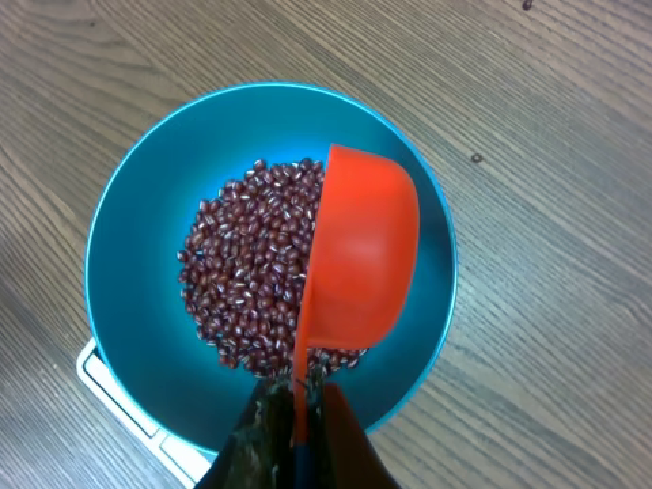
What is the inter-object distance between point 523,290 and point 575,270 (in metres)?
0.033

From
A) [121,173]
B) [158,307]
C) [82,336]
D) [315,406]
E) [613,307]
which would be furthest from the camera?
[82,336]

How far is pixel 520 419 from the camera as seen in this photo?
0.270 metres

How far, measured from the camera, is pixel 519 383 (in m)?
0.272

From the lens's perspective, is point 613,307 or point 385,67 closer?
point 613,307

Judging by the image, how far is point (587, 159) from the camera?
0.284 m

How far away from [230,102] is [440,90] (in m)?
0.157

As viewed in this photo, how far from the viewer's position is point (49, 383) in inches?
11.79

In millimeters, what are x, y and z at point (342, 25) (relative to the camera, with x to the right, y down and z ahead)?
(12, -155, 310)

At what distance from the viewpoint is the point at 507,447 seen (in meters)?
0.268

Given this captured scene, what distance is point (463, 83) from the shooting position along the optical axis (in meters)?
0.297

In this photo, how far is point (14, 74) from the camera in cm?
33.0

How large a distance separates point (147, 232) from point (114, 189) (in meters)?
0.033

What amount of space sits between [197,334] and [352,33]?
228 millimetres

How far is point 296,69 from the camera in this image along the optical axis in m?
0.309

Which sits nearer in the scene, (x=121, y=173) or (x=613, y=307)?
(x=121, y=173)

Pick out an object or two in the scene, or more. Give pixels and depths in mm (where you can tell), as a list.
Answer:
- round blue bowl (139, 190): 216 mm
- orange plastic scoop (364, 245)

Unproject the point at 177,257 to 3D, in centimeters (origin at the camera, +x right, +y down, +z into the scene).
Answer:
(-8.4, 0.7, 24.7)
